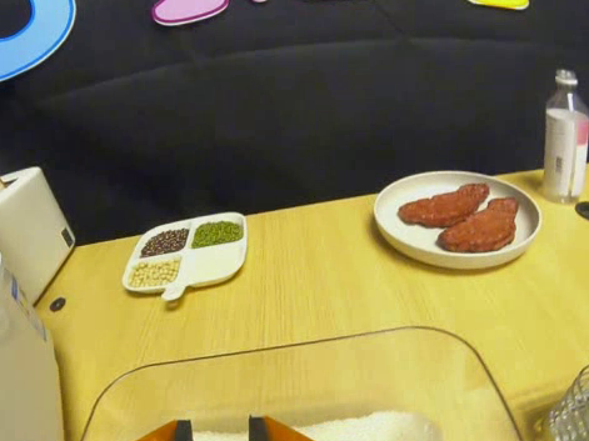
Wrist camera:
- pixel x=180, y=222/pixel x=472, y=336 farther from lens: pixel x=180, y=222
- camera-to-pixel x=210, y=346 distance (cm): 34.1
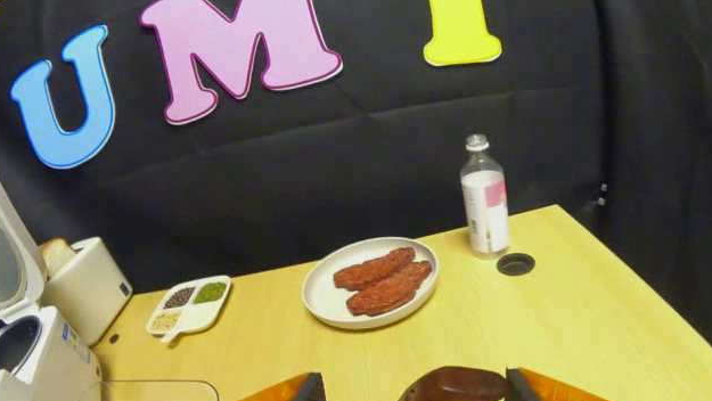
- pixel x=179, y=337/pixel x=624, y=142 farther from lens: pixel x=624, y=142
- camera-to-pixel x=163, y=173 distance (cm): 67.1
